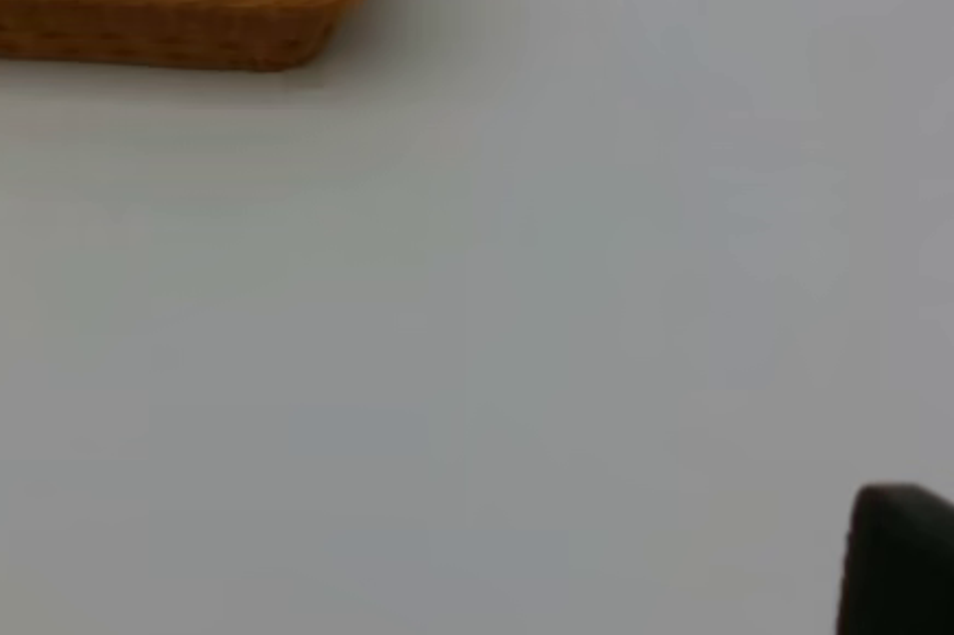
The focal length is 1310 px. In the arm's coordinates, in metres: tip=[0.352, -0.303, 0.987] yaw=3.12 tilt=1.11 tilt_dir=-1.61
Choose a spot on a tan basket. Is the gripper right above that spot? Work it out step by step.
Tan basket: at (25, 16)
Going straight down, the gripper lands: below the picture
Gap right in the picture ~ -0.096 m
Gap up in the picture ~ 0.346 m
Picture right, in the arm's axes = (cos(yaw), sin(yaw)) = (cos(3.12), sin(3.12)) = (-1.000, 0.022)
Picture up, in the arm's axes = (-sin(yaw), cos(yaw)) = (-0.022, -1.000)
Move = gap right * picture right + gap up * picture up = -0.096 * (-1.000, 0.022) + 0.346 * (-0.022, -1.000) = (0.088, -0.348) m
New position = tip + move = (0.352, -0.303) + (0.088, -0.348) = (0.440, -0.651) m
Distance to move = sqrt(0.088**2 + (-0.348)**2) = 0.359 m
Lined up (within 0.02 m)? 0.359 >= 0.02, so no
